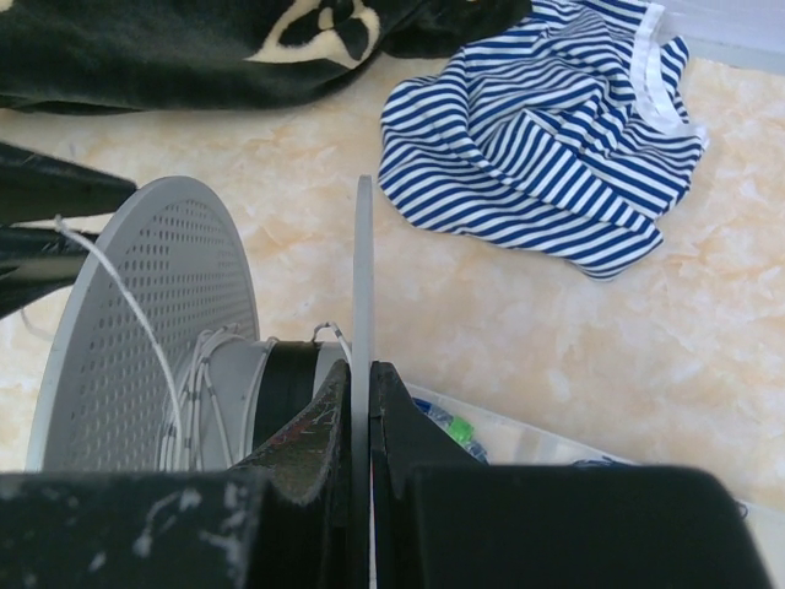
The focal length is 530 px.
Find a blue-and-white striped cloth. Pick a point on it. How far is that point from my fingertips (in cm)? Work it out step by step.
Where the fingertips would meet: pixel (368, 371), depth ≈ 14.9 cm
Blue-and-white striped cloth: pixel (543, 144), depth ≈ 37.0 cm
Ahead = object depth - fingertip depth = 37.0 - 14.9 = 22.1 cm
Right of the fingertips ≈ 11.7 cm
Down from the fingertips ≈ -12.8 cm
Distance = √(ahead² + right² + down²) = √(22.1² + 11.7² + (-12.8)²) = 28.1 cm
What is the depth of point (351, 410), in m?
0.11
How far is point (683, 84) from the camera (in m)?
0.42
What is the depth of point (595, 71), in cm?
40.3
